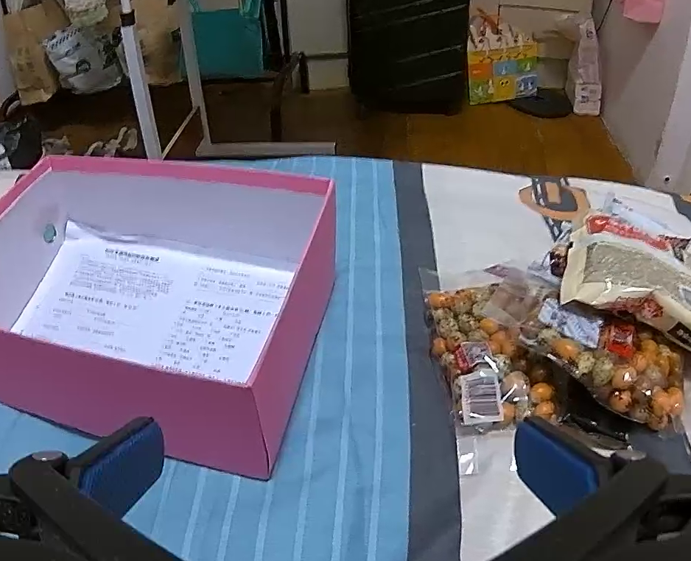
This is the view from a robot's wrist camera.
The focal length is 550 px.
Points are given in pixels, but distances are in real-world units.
### So how far is point x=109, y=538 from point x=380, y=311? Roughly is fine. Say it as you would aloud.
Sixteen inches

### Checking: how far is point x=631, y=274 from my camera right now? Roughly is fine. Say it as you would aloud.
Fifteen inches

### In this image, is point x=668, y=122 over 30 inches away from the camera? Reply YES or NO.
YES

### how far is it point x=631, y=274 to point x=372, y=149
Roughly is fine. Say it as you would aloud.
Forty-eight inches

